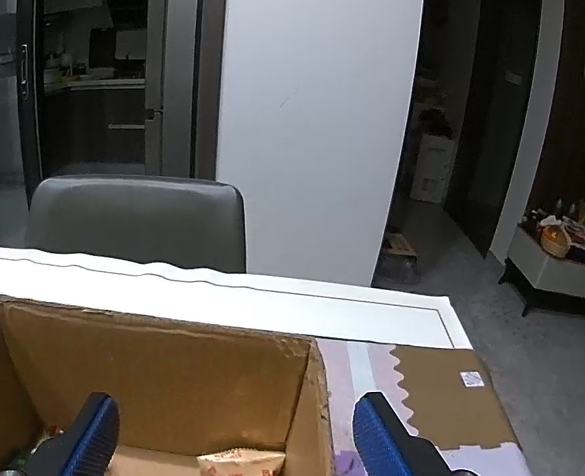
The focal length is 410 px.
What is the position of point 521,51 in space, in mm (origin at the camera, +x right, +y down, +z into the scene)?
(1585, -1294, 2283)

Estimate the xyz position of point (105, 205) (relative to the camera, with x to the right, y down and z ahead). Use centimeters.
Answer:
(-30.0, -5.9, 61.7)

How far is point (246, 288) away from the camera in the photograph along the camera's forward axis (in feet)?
1.897

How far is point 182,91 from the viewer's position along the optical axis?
1346 mm

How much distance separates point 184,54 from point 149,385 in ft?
4.236

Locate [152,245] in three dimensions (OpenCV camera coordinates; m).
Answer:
(-0.220, 0.010, 0.625)

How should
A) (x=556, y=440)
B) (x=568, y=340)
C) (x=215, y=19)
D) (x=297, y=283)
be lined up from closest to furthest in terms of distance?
(x=297, y=283) → (x=215, y=19) → (x=556, y=440) → (x=568, y=340)

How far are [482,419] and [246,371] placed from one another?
30.7 centimetres

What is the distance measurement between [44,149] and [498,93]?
2906 millimetres

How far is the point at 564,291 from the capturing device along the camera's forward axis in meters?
1.951

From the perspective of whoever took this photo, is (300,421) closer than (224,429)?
Yes

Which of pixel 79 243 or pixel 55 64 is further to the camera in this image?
pixel 55 64

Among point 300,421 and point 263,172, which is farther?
point 263,172

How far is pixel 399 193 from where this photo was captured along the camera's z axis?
11.381 feet

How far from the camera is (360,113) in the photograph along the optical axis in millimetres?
1258

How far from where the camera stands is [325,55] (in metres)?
1.176

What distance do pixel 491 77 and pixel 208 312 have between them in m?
3.188

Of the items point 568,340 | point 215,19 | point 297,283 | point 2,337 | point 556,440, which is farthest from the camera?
point 568,340

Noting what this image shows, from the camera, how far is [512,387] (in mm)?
1520

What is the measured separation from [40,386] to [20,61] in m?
1.461

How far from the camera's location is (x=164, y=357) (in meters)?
0.253

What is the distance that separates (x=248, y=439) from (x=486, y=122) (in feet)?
10.349

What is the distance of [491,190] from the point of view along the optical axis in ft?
8.886
